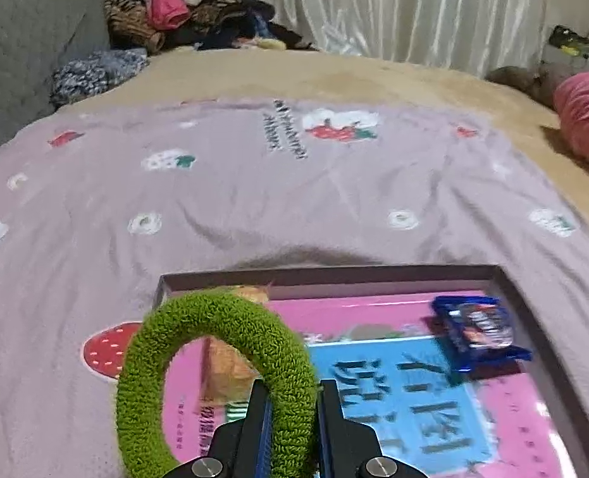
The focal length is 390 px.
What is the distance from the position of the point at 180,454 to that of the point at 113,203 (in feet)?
0.992

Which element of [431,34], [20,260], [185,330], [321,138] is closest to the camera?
[185,330]

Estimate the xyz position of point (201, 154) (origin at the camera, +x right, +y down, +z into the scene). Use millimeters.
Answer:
(-127, -118, 520)

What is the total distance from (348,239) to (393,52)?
7.637 ft

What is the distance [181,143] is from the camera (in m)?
0.547

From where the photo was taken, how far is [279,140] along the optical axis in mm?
571

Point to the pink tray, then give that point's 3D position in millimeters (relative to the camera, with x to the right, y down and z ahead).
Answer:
(526, 421), at (174, 130, 231)

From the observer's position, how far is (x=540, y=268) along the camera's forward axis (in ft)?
1.224

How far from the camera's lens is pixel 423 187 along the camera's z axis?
47.6 cm

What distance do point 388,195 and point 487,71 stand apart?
105.06 inches

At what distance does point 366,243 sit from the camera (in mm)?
377

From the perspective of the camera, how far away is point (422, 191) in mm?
470

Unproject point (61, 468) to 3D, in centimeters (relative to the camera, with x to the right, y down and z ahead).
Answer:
(-15.2, 14.2, 18.6)

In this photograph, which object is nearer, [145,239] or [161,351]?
[161,351]

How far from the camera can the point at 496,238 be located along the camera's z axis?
1.320 ft

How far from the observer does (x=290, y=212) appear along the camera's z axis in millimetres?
411

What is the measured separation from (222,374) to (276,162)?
1.081ft

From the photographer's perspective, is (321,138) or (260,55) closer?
(321,138)
